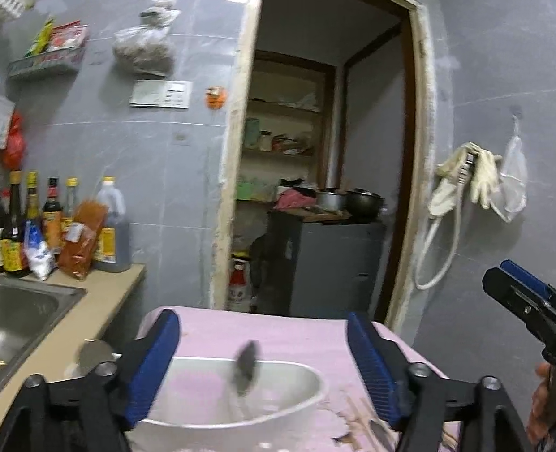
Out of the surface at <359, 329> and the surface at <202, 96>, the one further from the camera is the surface at <202, 96>.
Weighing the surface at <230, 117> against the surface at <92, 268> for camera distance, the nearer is the surface at <92, 268>.
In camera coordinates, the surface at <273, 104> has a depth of one thousand nine hundred ninety millimetres.
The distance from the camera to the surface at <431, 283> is eight hundred ninety-two millimetres.
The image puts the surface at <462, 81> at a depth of eight hundred seventeen millimetres.
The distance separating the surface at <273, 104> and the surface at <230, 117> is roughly one thousand three hundred ninety-eight millimetres.
